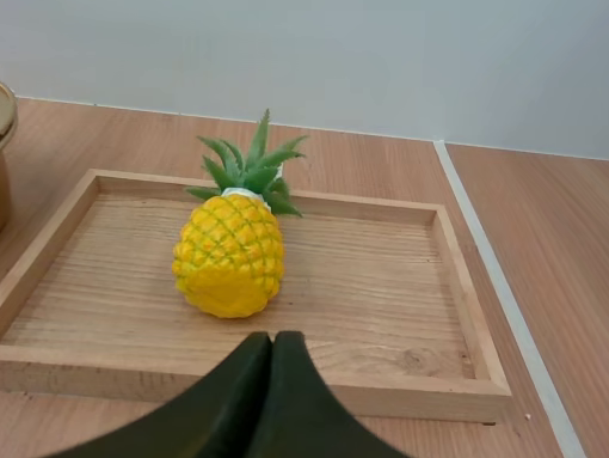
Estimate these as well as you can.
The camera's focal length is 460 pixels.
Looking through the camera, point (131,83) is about 0.446 m away.
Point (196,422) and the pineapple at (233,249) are 0.162 m apart.
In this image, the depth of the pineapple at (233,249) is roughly 0.228 m.
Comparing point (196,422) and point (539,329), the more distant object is point (539,329).
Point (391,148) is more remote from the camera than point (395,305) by 0.174 m.
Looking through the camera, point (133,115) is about 0.453 m away.
